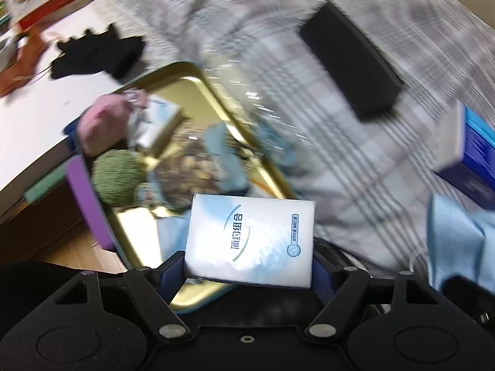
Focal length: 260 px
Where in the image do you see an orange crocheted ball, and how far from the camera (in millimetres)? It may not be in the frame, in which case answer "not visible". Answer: not visible
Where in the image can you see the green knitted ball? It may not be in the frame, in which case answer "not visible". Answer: 117,179
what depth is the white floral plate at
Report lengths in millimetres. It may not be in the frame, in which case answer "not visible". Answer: not visible
